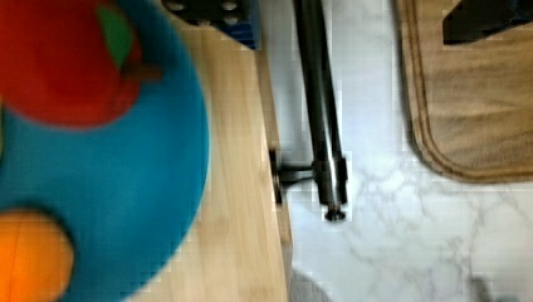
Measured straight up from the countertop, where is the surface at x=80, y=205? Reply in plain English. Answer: Its height is 0.129 meters.
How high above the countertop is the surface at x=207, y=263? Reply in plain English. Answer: It's 0.129 meters up.
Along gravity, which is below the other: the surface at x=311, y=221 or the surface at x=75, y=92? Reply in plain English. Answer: The surface at x=311, y=221 is lower.
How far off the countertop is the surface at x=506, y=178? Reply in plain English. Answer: It's 0.016 meters up.
